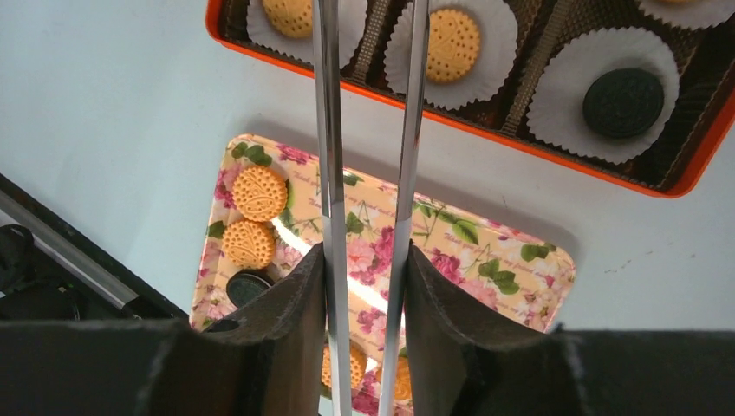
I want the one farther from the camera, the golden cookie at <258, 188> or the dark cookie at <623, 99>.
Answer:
The golden cookie is farther.
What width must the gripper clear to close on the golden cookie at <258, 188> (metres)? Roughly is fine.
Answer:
Somewhere near 0.05 metres.
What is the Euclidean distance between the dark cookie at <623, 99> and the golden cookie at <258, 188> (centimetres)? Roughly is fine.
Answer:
About 28 centimetres, straight-line.
